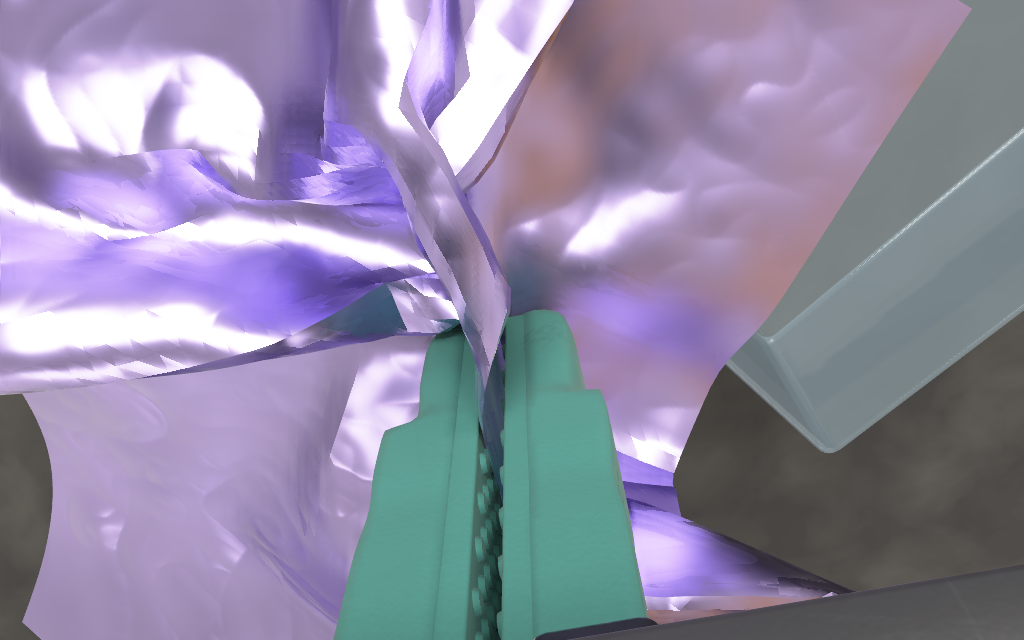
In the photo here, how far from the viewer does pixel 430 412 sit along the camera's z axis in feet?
0.405

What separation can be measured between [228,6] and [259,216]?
33 millimetres

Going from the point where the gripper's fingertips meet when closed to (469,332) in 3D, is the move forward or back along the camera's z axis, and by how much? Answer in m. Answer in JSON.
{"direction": "back", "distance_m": 0.042}

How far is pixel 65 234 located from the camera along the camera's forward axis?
5.50 inches

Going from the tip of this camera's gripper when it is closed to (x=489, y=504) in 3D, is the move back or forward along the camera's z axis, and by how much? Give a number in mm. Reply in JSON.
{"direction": "back", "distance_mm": 41}

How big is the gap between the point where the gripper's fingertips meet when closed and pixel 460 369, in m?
0.020

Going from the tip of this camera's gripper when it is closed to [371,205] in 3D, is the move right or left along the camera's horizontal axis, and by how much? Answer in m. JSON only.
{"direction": "left", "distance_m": 0.022}

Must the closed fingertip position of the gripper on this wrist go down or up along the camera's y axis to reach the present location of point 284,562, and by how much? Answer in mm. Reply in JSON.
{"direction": "down", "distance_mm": 51}

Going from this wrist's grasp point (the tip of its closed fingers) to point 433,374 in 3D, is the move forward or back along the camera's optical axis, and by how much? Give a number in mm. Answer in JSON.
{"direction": "back", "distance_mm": 18}

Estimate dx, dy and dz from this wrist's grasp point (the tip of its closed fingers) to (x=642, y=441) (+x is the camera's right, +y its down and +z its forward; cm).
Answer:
(2.5, 1.5, 1.0)

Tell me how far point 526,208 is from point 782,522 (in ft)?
1.192

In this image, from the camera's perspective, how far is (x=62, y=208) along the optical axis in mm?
141

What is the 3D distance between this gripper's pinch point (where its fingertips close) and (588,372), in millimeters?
16

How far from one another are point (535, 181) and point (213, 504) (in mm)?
130

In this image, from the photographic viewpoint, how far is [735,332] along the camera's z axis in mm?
156

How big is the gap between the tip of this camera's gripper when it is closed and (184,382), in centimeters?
7.9

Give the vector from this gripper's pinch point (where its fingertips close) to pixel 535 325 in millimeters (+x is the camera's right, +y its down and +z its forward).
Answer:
(5, -7, -12)

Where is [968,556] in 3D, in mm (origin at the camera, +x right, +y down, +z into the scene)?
(246, 127, 465)

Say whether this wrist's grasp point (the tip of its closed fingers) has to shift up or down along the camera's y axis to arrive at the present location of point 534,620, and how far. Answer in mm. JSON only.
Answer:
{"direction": "down", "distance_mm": 21}

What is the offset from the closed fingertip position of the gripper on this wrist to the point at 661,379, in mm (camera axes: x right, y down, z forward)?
(29, 3, 9)
